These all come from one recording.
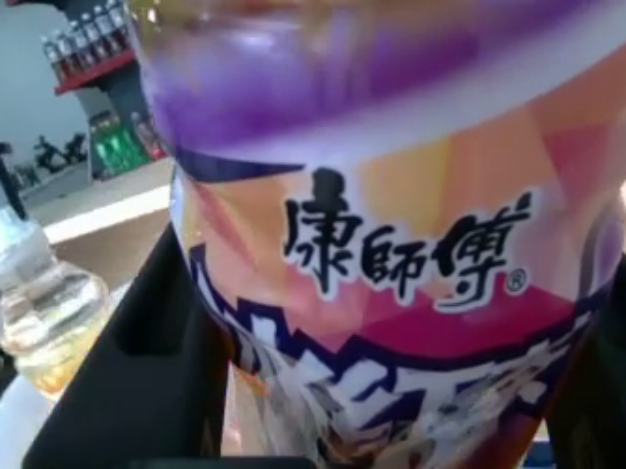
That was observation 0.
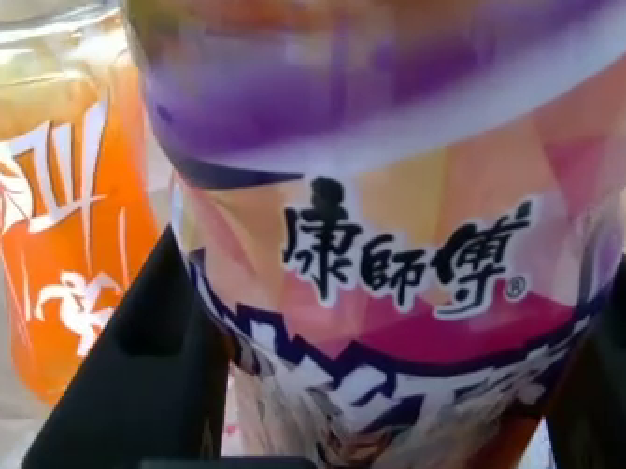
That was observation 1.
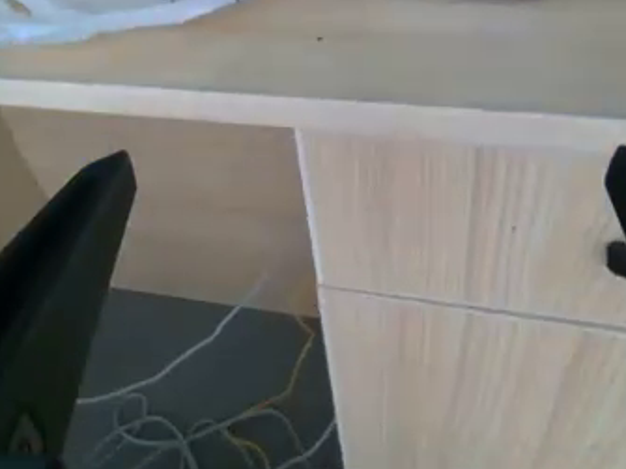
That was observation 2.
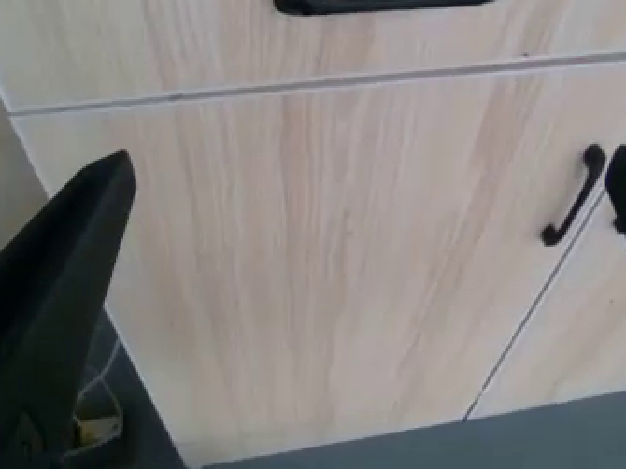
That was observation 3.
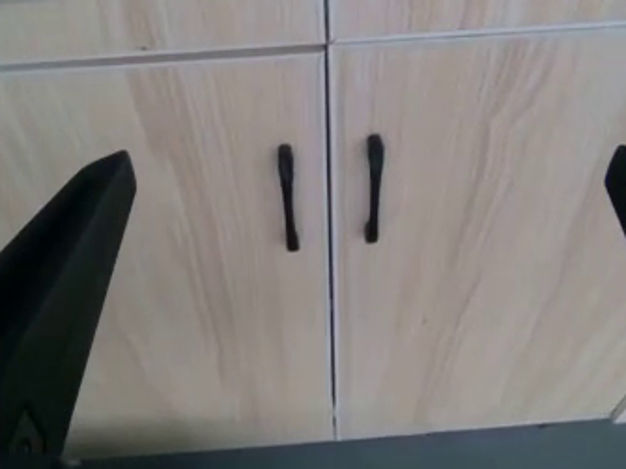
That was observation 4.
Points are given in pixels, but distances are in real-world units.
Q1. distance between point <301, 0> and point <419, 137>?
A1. About 160 millimeters.

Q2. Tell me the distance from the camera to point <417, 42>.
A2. About 414 millimeters.

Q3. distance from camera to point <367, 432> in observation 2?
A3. About 585 millimeters.

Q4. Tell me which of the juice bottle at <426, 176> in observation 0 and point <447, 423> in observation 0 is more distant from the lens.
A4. Point <447, 423> in observation 0.

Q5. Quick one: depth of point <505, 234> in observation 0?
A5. About 62 millimeters.

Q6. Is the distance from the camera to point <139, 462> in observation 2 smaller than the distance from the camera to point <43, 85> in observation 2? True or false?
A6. False.

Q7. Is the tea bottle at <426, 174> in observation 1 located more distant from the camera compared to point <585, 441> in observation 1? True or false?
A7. False.

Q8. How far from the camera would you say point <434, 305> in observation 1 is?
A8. About 68 millimeters.

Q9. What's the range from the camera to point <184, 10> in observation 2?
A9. About 316 millimeters.

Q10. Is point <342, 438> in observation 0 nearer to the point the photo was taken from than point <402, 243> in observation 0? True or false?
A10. False.

